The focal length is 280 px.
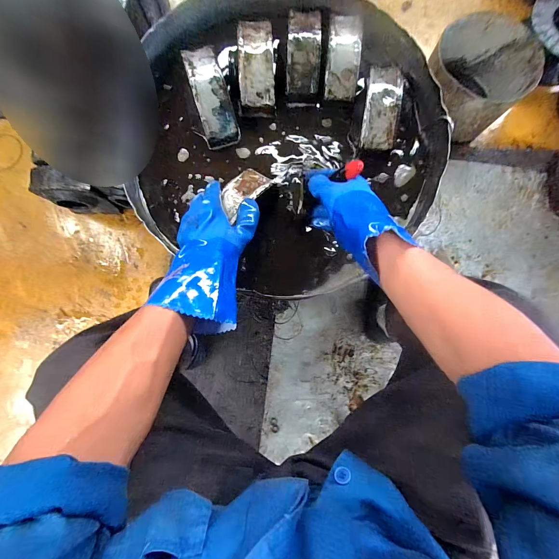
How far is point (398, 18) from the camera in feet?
3.12

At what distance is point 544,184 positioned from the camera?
0.87m

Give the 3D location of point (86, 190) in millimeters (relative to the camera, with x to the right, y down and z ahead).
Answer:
(-480, -222, 700)

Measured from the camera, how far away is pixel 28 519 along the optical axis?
0.19 meters

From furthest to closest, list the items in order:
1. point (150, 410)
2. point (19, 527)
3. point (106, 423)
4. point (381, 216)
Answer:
point (381, 216), point (150, 410), point (106, 423), point (19, 527)

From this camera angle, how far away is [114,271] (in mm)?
844

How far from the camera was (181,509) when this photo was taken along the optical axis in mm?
230

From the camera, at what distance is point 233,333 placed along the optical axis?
0.81m

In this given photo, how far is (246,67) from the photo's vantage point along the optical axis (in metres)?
0.49

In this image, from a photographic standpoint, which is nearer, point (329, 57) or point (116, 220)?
point (329, 57)

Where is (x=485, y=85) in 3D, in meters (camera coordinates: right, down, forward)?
(0.636, -0.600, 0.867)

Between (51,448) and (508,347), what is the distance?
15.48 inches

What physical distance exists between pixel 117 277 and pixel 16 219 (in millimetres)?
331

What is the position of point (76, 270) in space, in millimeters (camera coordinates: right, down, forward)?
(-594, -27, 821)

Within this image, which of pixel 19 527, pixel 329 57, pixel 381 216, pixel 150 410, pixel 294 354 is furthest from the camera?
pixel 294 354

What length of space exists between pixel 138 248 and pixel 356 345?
0.71m

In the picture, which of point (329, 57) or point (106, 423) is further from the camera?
point (329, 57)

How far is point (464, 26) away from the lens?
0.80 m

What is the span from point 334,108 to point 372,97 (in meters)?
0.07

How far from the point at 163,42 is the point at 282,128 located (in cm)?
25.4

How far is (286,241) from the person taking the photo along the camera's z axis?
529 mm

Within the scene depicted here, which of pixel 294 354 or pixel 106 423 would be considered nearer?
pixel 106 423

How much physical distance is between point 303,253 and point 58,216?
2.544 feet
